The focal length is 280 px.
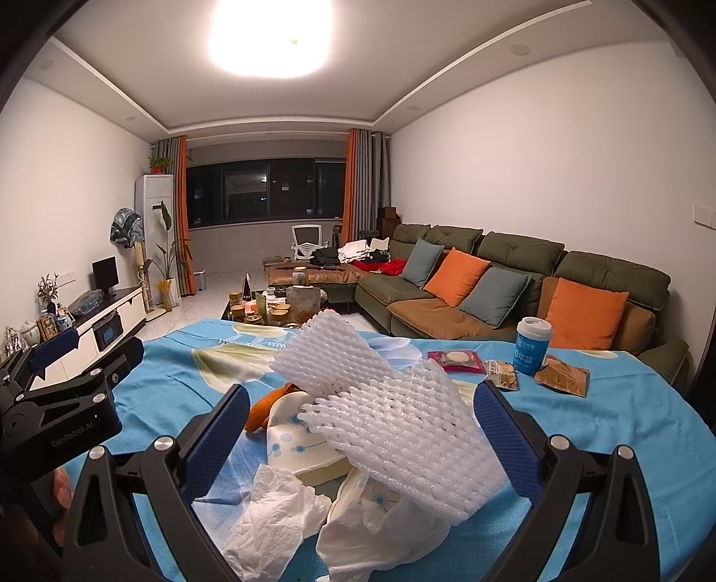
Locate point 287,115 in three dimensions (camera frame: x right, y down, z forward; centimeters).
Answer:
(-94.3, -252.2, 281.5)

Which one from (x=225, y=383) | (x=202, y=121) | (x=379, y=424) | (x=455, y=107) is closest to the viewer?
(x=379, y=424)

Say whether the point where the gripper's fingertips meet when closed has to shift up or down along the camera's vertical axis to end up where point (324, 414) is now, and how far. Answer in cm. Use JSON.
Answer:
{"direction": "down", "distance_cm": 2.9}

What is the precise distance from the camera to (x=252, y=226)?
4.315 metres

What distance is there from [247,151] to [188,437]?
4943 millimetres

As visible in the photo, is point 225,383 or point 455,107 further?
point 455,107

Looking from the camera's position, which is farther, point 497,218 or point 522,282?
point 497,218

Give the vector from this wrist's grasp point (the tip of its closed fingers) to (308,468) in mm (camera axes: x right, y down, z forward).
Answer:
(-41, 84, 53)

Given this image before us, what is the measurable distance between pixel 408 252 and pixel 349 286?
0.694 m

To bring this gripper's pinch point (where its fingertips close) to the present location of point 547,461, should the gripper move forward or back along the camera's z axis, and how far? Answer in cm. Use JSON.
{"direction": "back", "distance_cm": 7.2}

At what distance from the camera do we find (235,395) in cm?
9.4

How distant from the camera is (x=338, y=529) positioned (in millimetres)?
117

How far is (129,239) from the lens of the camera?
2193mm

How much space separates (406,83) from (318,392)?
307.2cm

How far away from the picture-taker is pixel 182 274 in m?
3.148

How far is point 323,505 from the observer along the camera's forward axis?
0.155 meters

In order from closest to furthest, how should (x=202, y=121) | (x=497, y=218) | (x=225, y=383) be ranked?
(x=225, y=383), (x=497, y=218), (x=202, y=121)

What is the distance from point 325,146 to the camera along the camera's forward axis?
4.170 metres

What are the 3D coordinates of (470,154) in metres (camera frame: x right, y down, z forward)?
(1.001, -1.425, 2.078)

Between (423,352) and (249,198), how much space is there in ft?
15.199

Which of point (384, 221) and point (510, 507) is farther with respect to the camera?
point (384, 221)

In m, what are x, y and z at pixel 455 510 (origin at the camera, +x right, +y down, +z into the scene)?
(0.043, 0.092, 0.096)

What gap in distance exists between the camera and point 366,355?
0.782ft

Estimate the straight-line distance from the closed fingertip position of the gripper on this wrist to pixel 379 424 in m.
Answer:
0.038

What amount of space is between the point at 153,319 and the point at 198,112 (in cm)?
249.2

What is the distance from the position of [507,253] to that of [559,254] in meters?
0.387

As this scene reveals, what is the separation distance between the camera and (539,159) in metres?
1.383
